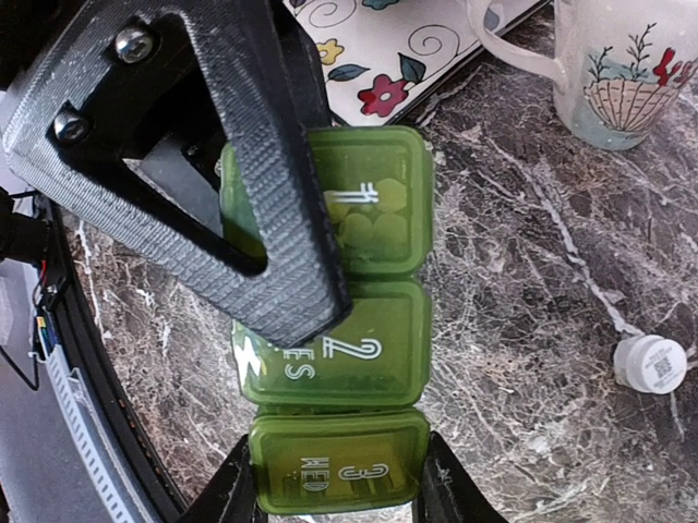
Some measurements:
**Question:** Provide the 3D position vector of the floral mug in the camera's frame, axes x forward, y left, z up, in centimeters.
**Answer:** (11.1, -12.4, 9.0)

